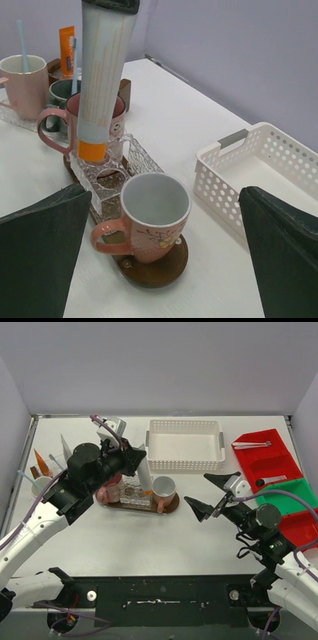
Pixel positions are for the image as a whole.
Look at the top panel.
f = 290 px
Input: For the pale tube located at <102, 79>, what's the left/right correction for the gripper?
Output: Left 54 millimeters.
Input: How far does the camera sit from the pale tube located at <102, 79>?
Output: ~242 millimeters.
